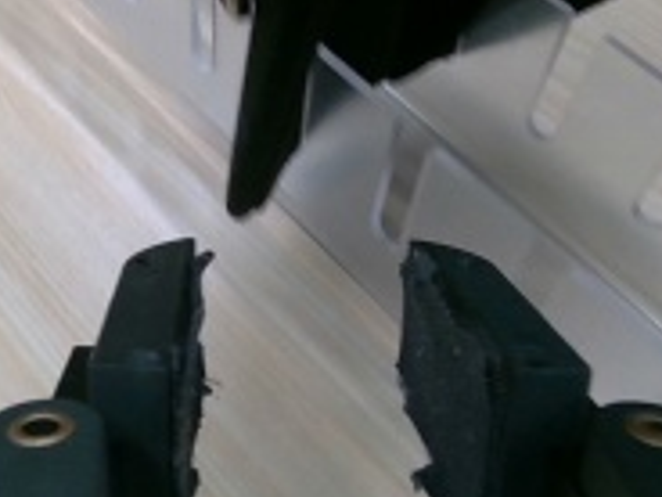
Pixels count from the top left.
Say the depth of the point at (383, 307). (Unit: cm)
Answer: About 23.0 cm.
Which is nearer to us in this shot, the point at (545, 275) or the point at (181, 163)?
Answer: The point at (545, 275) is in front.
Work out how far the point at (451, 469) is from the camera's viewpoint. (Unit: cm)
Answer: I'd say 8.9 cm.
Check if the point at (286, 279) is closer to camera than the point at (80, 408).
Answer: no
